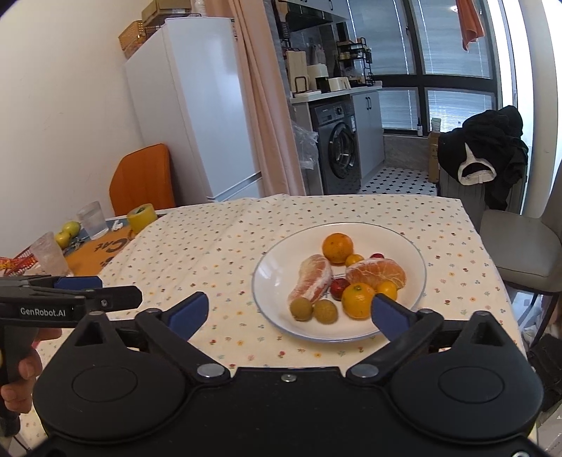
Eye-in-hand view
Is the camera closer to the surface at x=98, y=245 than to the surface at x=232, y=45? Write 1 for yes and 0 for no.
1
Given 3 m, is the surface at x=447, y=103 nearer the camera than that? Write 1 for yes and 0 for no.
1
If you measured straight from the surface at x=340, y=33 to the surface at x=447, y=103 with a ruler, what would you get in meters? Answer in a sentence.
My estimate is 1.353 m.
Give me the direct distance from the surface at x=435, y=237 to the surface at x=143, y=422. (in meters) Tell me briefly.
roughly 0.420 m
